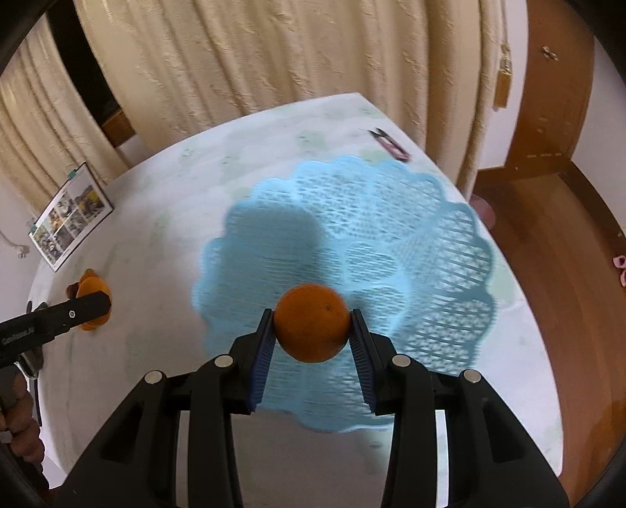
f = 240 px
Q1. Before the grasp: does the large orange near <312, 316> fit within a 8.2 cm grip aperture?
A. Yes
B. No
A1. A.

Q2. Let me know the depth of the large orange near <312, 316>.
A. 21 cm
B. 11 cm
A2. B.

